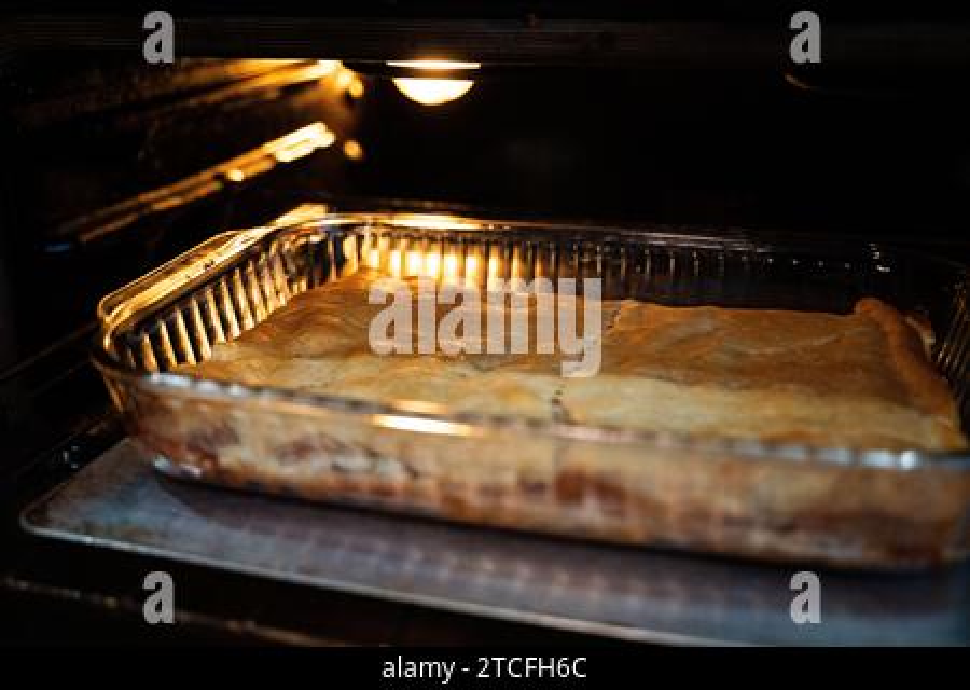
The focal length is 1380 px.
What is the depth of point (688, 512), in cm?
53.8
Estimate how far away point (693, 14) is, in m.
0.548
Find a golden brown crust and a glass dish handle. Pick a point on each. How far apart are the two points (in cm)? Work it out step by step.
Golden brown crust: pixel (634, 371), depth ~ 61.9 cm
Glass dish handle: pixel (175, 274), depth ~ 66.6 cm
Difference across the image ~ 22.2 cm
Depth difference = 66.6 - 61.9 = 4.7 cm
Straight-line distance = sqrt(difference across the image**2 + depth difference**2) = sqrt(22.2**2 + 4.7**2) = 22.7 cm
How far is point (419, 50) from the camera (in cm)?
57.6
